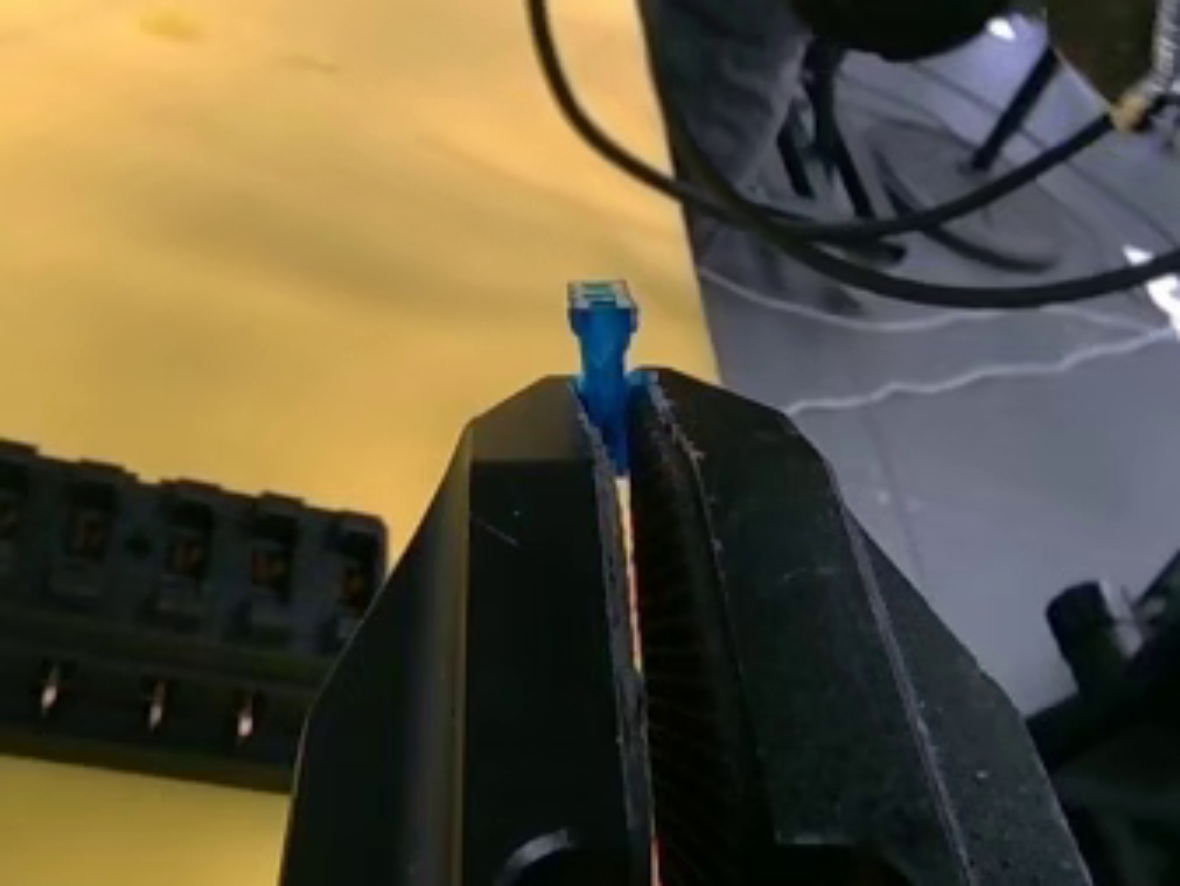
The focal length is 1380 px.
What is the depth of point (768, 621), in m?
0.066
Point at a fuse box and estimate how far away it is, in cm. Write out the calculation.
Position in the image: (89, 604)
Edges: (56, 762), (100, 464)
Apparent span = sqrt((100 - 56)^2 + (762 - 464)^2) = 301 px
Real span ≈ 4.8 cm
Depth = focal length * real span / apparent span = 1380 * 4.8 / 301 = 22.0 cm
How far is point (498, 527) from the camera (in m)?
0.073
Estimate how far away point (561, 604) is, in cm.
6.7
